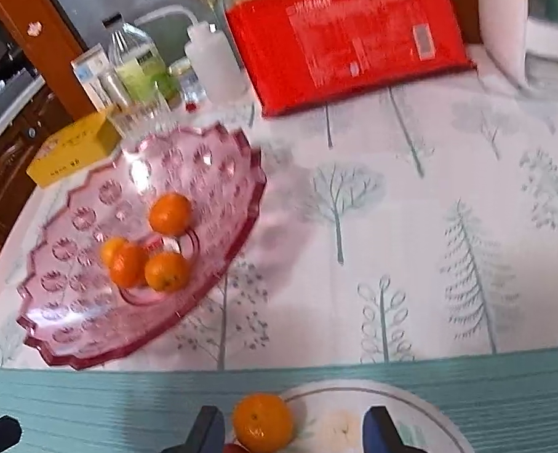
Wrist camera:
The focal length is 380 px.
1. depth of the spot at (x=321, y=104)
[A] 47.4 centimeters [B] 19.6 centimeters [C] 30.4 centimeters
[A]
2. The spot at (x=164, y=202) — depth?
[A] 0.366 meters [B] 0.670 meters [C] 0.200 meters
[A]
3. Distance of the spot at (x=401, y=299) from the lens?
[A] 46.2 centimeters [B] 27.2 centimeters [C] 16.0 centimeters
[B]
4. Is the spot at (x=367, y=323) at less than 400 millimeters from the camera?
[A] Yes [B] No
[A]
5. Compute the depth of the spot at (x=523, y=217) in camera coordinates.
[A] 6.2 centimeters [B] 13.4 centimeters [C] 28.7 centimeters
[C]
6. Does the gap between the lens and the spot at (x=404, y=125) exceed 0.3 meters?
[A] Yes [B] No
[A]
